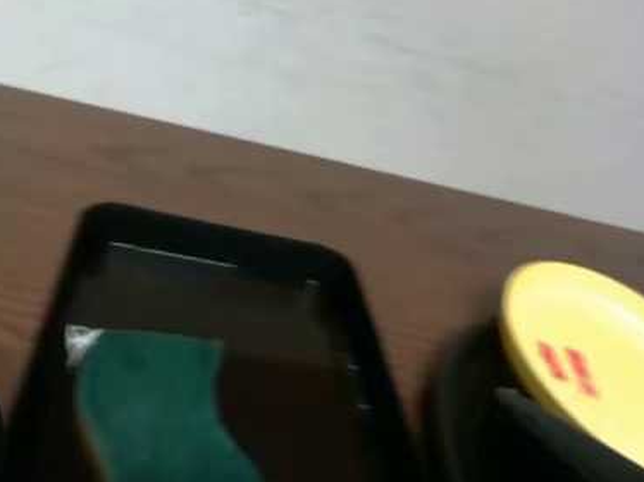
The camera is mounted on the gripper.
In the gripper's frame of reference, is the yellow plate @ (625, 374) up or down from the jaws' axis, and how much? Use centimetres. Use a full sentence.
For the arm to point straight at the yellow plate @ (625, 374), its up/down shift in the gripper's frame is 20.7 centimetres down.
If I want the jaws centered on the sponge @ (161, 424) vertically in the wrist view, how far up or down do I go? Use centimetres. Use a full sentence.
On the wrist cam picture, the sponge @ (161, 424) is away from where the fingers aim, vertically, by 12.3 centimetres down.
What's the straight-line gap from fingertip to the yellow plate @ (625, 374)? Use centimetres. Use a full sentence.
From the fingertips, the distance to the yellow plate @ (625, 374) comes to 42.5 centimetres.
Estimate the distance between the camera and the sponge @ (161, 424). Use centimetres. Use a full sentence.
The camera sees the sponge @ (161, 424) at a depth of 25.4 centimetres.
